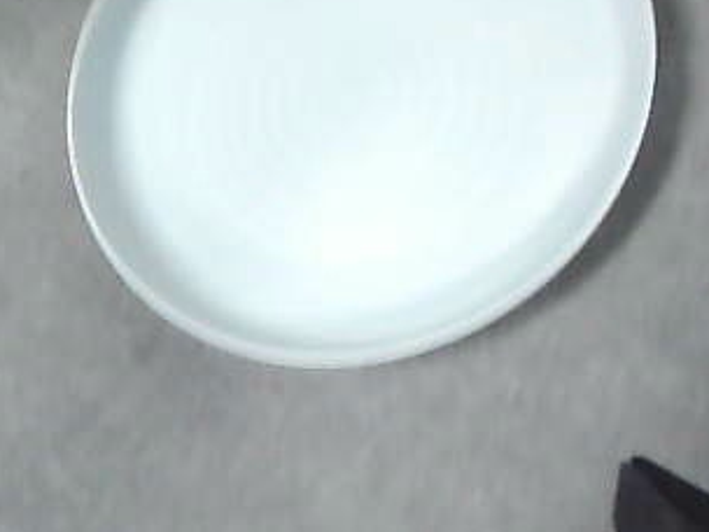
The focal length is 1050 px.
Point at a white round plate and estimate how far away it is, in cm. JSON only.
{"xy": [362, 80], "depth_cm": 34.3}
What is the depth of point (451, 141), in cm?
32.7
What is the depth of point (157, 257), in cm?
34.0
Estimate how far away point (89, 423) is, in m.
0.340
